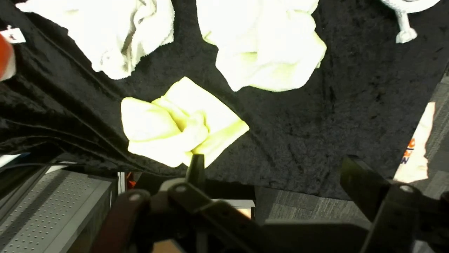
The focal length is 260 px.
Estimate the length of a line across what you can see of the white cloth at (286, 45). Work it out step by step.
Actual span ≈ 15.8 cm
Endpoints: (216, 45), (325, 45)
Span in the image = 325 − 216 = 109 px
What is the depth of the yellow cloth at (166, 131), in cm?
39.5
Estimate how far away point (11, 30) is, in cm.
38.5
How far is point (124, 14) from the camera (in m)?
0.316
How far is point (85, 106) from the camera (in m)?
0.436
